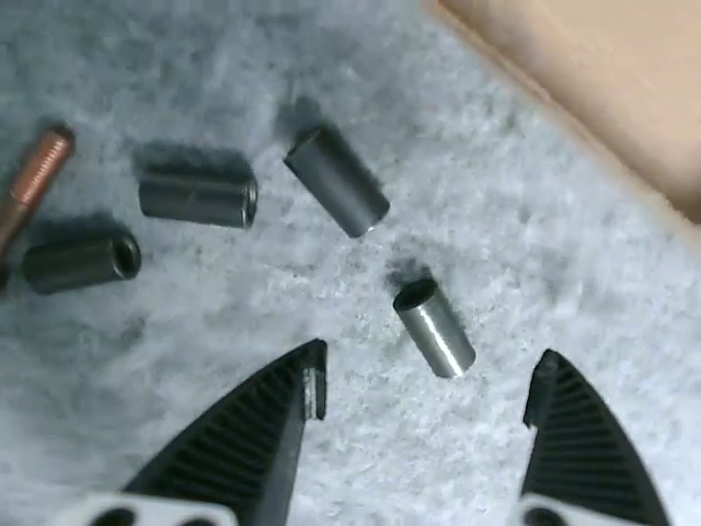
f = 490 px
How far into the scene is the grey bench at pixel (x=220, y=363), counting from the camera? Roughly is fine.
0.20m

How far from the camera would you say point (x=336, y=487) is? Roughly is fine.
0.22m

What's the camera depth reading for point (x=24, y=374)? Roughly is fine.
0.20m

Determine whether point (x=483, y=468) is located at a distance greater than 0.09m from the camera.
yes

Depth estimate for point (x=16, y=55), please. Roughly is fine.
0.15m

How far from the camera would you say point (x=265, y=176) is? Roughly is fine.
0.17m

